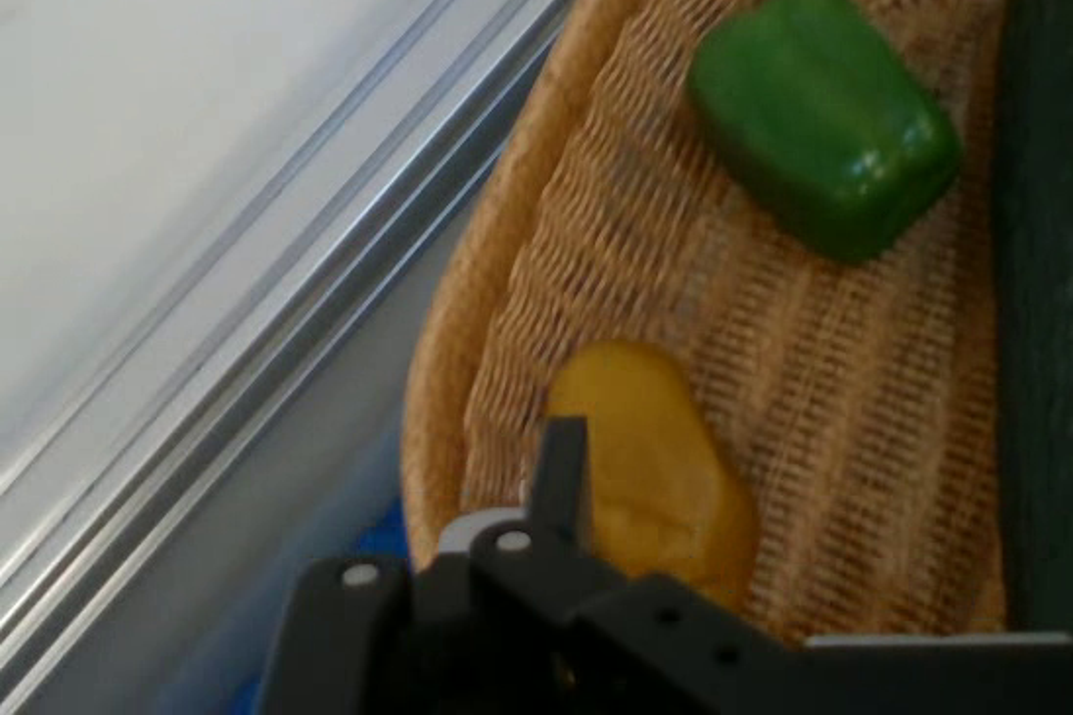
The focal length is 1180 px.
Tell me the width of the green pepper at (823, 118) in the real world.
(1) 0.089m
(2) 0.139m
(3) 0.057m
1
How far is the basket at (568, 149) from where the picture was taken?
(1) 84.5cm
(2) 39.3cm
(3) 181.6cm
2
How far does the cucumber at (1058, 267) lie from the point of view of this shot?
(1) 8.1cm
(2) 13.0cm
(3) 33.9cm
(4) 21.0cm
3
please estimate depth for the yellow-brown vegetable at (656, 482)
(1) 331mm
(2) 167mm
1
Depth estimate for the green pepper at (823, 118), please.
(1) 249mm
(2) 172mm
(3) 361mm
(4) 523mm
3
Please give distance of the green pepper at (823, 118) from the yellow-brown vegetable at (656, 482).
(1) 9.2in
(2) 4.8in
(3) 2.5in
2
